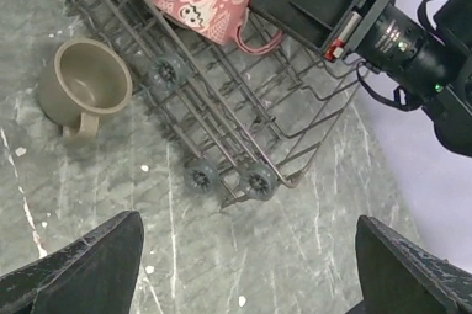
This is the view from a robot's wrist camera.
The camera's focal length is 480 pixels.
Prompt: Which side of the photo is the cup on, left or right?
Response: Left.

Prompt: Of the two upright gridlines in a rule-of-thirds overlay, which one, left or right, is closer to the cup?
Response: Left.

